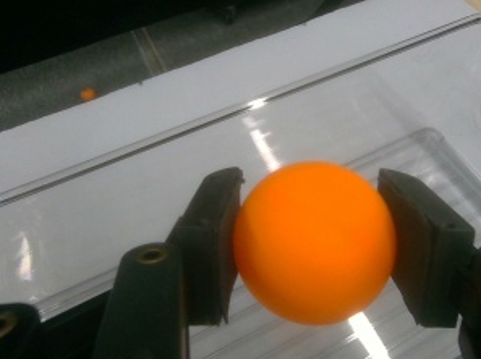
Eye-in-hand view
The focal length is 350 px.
[request] Width across the orange ball at (x=313, y=227), please. In metres, please. Return JSON.
[reply] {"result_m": 0.037}
[request] Depth to the orange ball at (x=313, y=227), please. In metres, please. Return JSON.
[reply] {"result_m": 0.078}
